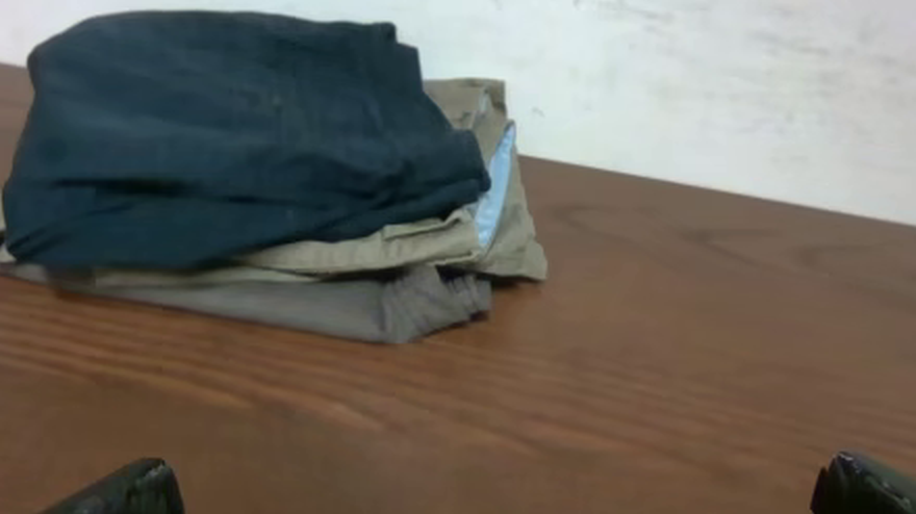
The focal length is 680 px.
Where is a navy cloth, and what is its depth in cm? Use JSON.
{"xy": [238, 134], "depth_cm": 38.1}
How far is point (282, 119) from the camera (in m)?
0.41
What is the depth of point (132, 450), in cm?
28.3
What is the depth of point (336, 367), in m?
0.35
